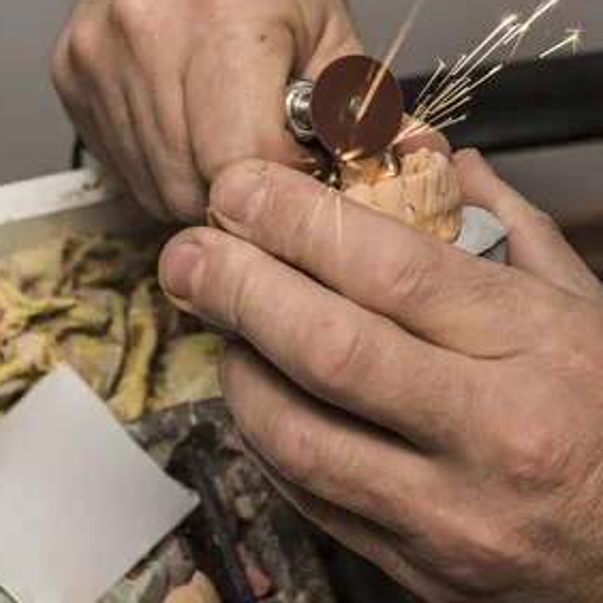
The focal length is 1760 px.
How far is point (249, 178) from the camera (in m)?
0.397
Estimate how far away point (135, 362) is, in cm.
52.4
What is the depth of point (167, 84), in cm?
45.0
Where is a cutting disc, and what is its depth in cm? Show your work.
Pixel: (349, 103)
Endpoints: (356, 54), (356, 159)
Size in the image = 159 - 54 = 105 px
Actual size ~ 2.5 cm
Distance = focal length * actual size / size in the image = 1760 * 2.5 / 105 = 41.9 cm
